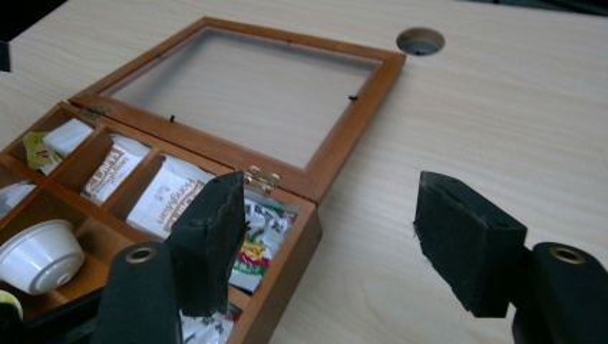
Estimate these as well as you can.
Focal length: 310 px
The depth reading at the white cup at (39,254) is 20.6 cm.
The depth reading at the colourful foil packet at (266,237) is 19.1 cm.
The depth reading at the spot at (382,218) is 23.2 cm.
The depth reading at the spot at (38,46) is 43.2 cm.
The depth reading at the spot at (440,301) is 19.7 cm.
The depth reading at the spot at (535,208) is 22.0 cm.
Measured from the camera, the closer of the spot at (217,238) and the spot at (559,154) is the spot at (217,238).
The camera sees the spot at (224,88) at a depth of 33.2 cm.
